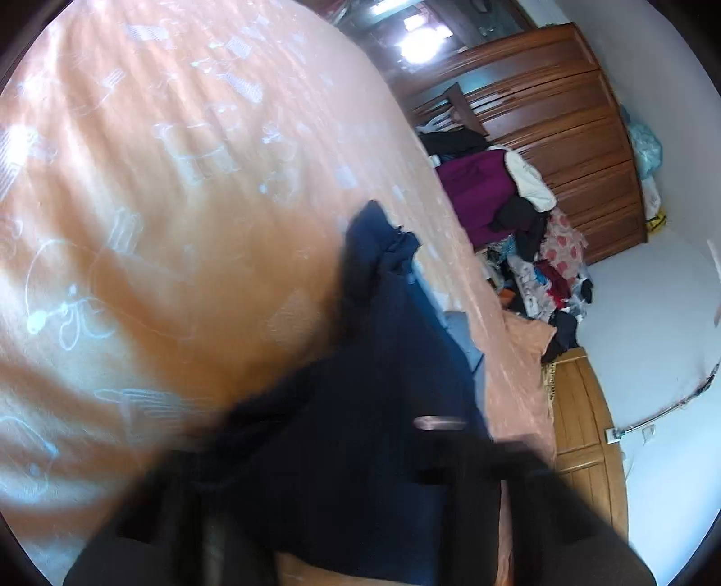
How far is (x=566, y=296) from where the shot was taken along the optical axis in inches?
65.38

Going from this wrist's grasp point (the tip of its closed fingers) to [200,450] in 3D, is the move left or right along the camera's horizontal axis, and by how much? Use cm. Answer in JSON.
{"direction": "left", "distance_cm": 6.6}

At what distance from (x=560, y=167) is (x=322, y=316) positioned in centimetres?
258.3

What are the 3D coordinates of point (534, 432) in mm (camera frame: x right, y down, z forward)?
(684, 516, 828)

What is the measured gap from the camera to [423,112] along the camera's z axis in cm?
179.7

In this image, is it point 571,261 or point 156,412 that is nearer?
point 156,412

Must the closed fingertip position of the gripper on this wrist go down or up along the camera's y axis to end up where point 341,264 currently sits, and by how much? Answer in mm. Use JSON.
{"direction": "up", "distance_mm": 63}

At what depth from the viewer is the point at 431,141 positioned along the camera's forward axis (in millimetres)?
1552

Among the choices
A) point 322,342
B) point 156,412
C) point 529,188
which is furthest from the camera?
point 529,188

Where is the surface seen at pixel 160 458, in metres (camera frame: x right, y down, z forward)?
(-0.077, 0.061, 0.074)

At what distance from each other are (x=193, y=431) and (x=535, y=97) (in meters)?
2.658

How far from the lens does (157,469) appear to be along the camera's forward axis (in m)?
0.071

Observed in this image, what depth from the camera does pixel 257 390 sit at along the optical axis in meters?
0.125

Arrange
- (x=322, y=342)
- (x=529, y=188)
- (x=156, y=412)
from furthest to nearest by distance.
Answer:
(x=529, y=188), (x=322, y=342), (x=156, y=412)

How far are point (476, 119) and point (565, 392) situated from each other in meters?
2.062

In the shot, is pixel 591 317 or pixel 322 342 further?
pixel 591 317

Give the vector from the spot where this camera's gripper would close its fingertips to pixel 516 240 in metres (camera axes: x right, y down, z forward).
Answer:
(1.069, -0.436, 1.493)

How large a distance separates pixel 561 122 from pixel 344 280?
2573 millimetres

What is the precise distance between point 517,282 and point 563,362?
0.661m

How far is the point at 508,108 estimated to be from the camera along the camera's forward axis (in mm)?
1605

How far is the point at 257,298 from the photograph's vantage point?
0.468 ft

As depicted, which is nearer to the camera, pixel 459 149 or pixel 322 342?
pixel 322 342

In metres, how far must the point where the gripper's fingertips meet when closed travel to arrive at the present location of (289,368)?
0.041

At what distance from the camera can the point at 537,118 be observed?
1.549 m

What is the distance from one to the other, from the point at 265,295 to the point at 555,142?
2600 millimetres

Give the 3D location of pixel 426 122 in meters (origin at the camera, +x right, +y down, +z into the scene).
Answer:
(0.548, -1.411, 1.833)

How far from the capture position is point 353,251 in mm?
236
